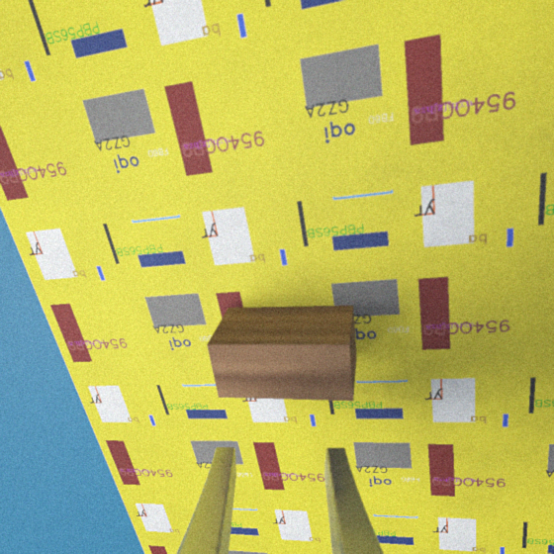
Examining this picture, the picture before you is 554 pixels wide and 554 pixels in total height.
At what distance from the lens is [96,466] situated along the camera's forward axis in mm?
226

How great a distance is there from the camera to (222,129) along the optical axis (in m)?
0.118

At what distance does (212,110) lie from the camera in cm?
11.7

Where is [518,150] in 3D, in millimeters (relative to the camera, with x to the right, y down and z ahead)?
(54, -28, 108)

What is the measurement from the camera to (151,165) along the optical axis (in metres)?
0.126

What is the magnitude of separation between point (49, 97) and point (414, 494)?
161mm

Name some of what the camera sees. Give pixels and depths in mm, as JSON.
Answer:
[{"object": "book", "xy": [298, 206], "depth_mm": 123}, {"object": "block", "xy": [285, 353], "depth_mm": 119}]

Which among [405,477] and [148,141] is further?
[405,477]

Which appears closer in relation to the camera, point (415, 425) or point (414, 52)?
point (414, 52)

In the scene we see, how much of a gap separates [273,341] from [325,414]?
44mm

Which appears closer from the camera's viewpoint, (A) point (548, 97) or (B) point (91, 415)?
(A) point (548, 97)

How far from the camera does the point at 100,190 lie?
13.2 cm

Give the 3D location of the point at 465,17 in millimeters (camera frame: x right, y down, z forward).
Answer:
(39, -54, 99)

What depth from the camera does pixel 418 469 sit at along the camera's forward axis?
15.3cm

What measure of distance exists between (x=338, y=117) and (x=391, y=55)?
0.017m

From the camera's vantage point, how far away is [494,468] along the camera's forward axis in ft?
0.482

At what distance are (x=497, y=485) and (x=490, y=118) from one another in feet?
0.365

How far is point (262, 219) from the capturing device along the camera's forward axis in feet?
0.415
